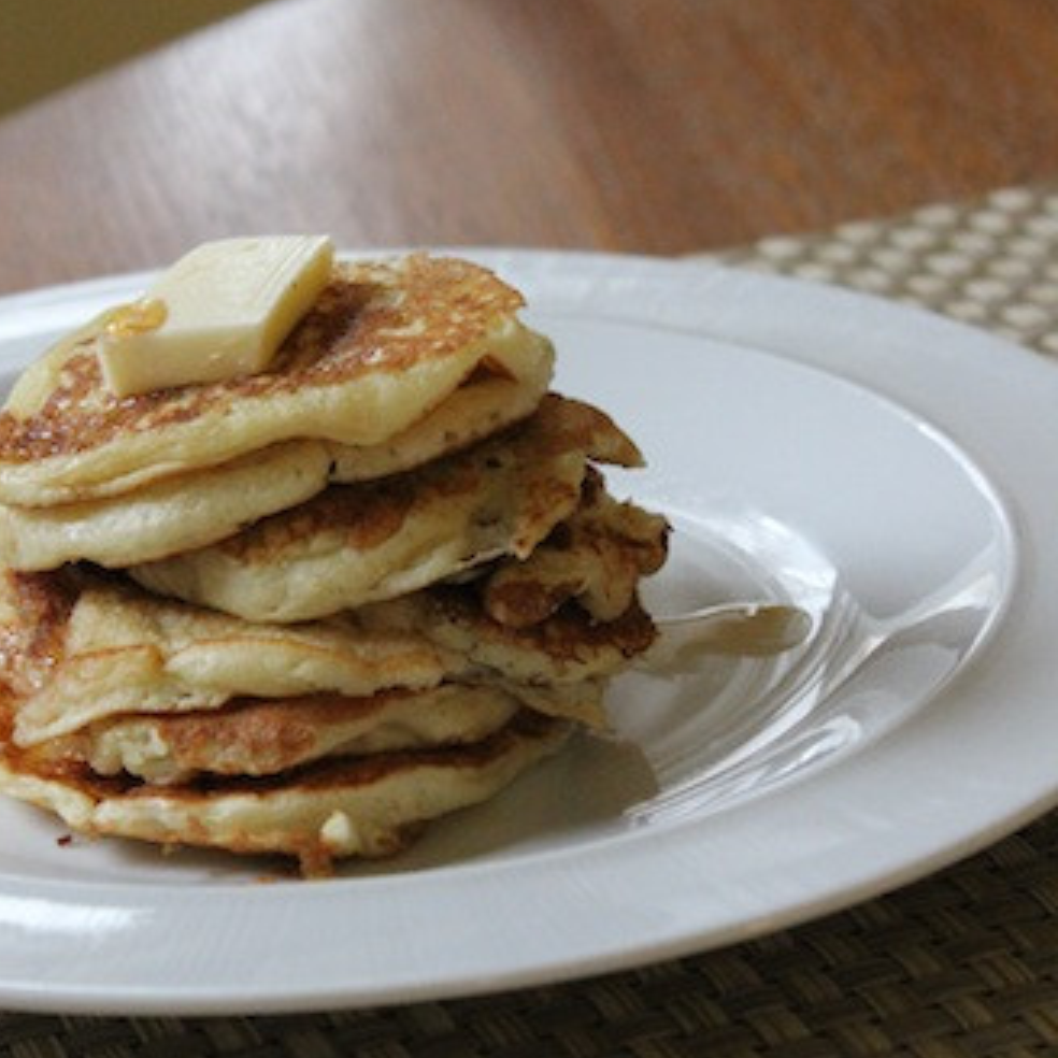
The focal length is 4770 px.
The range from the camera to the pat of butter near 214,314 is 27 inches.
